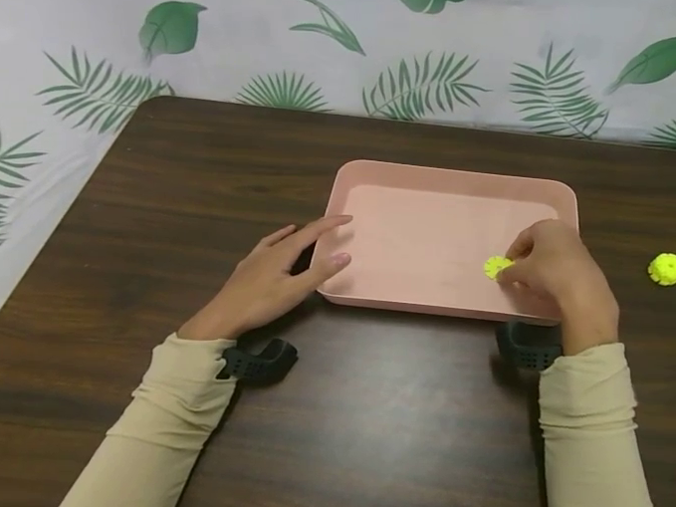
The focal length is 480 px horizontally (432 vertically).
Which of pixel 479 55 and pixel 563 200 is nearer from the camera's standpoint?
pixel 563 200

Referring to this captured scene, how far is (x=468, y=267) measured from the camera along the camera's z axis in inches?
19.92

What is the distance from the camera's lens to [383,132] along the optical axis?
0.652m

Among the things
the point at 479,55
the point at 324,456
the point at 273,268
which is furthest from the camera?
the point at 479,55

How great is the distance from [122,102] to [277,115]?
0.622 ft

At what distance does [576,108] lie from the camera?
578 mm

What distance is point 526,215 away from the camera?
541mm

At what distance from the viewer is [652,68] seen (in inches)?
20.15

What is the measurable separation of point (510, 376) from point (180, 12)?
0.575 meters

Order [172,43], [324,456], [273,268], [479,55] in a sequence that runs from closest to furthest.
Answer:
[324,456] → [273,268] → [479,55] → [172,43]

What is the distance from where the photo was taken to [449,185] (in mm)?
571

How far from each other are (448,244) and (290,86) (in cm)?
31.8

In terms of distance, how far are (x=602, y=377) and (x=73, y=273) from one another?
52.1 cm

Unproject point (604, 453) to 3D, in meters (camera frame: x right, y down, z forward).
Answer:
(0.190, 0.160, 0.323)

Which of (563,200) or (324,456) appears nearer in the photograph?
(324,456)

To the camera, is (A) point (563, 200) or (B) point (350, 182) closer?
(A) point (563, 200)

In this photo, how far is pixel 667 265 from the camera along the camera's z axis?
46.3 cm

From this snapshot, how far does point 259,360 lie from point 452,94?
1.398 feet

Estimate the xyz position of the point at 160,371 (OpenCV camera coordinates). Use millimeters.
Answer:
(-137, 103, 428)

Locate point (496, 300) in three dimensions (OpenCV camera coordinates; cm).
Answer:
(16.4, 5.5, 47.7)

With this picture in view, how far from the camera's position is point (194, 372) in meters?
0.414

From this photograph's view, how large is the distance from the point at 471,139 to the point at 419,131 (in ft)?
0.244

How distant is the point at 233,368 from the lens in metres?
0.440
